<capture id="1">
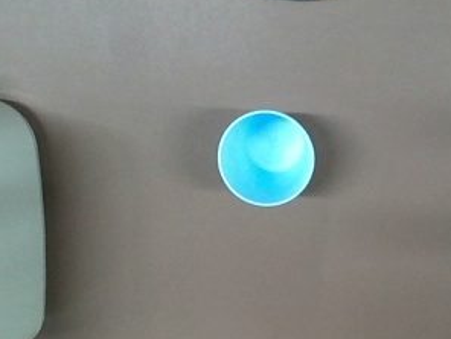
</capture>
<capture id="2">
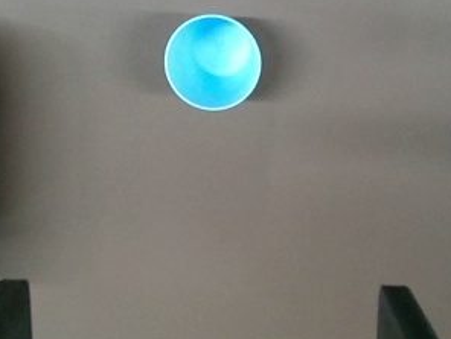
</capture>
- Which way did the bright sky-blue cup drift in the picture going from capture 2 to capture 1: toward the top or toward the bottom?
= toward the bottom
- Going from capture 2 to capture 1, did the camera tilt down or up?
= up
